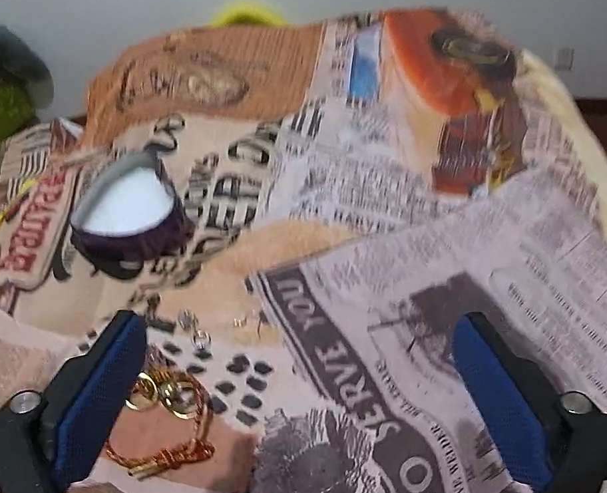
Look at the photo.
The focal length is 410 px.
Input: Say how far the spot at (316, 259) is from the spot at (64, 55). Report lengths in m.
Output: 1.669 meters
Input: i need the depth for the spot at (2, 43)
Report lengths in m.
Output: 1.129 meters
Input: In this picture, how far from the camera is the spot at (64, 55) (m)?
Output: 1.360 meters
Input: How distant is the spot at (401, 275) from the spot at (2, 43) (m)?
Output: 1.693 meters
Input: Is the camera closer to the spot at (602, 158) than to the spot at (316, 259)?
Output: nope
